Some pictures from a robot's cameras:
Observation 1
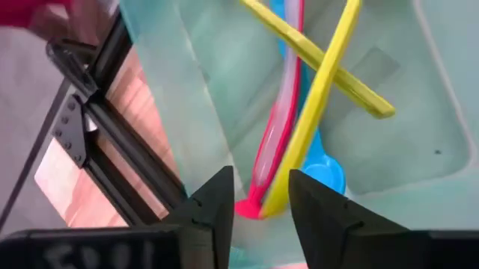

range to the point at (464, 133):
0.172m
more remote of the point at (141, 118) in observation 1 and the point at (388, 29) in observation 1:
The point at (141, 118) in observation 1
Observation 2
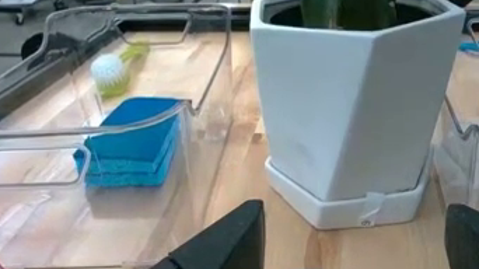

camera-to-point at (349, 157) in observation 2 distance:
0.286m
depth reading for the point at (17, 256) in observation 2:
0.309m
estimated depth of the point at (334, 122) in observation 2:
0.276m
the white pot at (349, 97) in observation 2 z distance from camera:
0.261m
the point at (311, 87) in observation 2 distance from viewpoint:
0.274m
